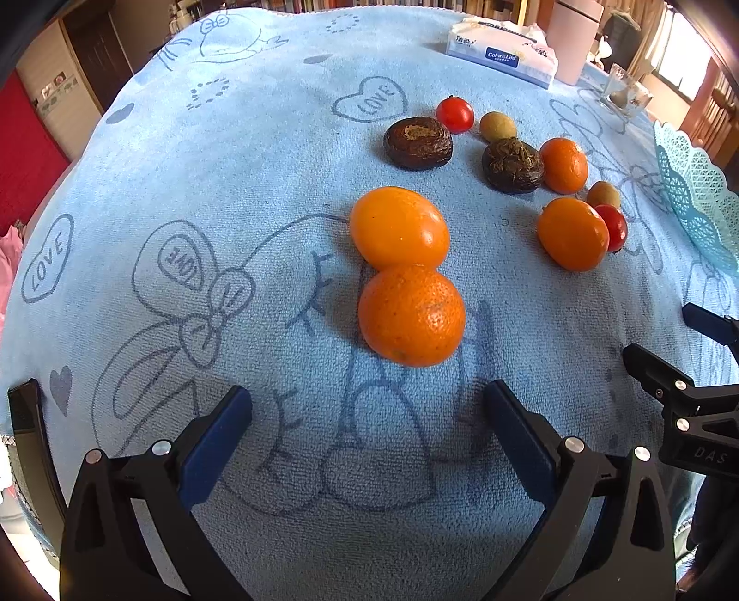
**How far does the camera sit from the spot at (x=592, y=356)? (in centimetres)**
roughly 10.7 centimeters

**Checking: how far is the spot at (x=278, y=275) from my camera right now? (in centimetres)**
roughly 12.7 centimeters

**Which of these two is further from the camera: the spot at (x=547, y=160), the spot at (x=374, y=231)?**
the spot at (x=547, y=160)

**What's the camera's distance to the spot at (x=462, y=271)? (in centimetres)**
roughly 12.6 centimeters

